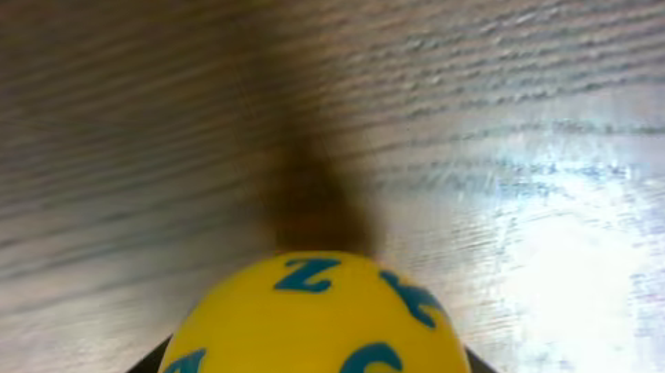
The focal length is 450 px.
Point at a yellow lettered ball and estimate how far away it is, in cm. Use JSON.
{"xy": [314, 353], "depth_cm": 5.9}
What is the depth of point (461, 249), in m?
0.107
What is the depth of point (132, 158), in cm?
9.8
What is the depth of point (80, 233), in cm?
10.8
